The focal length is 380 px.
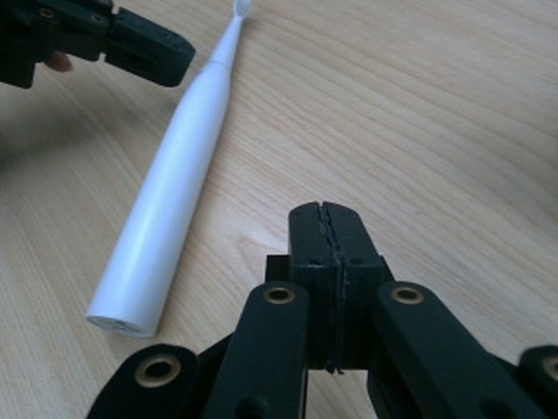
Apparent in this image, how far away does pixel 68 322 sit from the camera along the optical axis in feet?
0.524

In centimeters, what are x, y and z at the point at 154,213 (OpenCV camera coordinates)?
(-5.2, 0.2, 15.9)

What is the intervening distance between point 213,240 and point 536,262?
0.424 ft

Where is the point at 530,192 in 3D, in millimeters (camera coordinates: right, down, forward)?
(105, -7, 155)

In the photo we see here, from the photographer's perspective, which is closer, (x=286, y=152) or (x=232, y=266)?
(x=232, y=266)

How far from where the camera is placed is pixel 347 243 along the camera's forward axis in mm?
85

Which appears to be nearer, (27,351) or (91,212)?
(27,351)

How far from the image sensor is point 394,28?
234 millimetres

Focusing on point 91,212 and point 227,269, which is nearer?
point 227,269

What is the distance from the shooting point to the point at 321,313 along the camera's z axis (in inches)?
3.07

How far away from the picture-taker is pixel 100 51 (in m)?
0.182

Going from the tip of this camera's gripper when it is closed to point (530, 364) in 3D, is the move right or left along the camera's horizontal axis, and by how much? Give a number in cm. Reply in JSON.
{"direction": "right", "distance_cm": 2.6}

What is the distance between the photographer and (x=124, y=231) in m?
0.157

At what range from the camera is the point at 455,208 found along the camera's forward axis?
157mm

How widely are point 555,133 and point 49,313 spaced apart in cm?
23.8

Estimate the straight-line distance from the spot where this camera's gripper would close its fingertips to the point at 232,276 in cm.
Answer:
5.9

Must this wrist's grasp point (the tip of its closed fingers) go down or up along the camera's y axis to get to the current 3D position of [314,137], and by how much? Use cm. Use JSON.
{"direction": "up", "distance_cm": 4.4}

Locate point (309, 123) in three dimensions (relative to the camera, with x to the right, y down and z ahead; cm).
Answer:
(1.6, -4.6, 20.0)

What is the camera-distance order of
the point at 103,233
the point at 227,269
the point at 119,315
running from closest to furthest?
the point at 119,315 → the point at 227,269 → the point at 103,233

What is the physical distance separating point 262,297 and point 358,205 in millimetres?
105

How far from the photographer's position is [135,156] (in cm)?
21.0

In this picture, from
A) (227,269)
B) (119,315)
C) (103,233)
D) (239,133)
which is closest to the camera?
(119,315)

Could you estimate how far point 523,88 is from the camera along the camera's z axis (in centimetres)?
18.8

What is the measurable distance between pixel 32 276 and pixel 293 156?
135 millimetres

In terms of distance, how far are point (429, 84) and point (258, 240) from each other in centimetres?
12.6

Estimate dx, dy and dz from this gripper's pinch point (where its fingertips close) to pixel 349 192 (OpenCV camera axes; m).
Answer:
(0.020, -0.014, 0.059)

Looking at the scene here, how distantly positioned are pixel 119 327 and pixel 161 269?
0.026 m
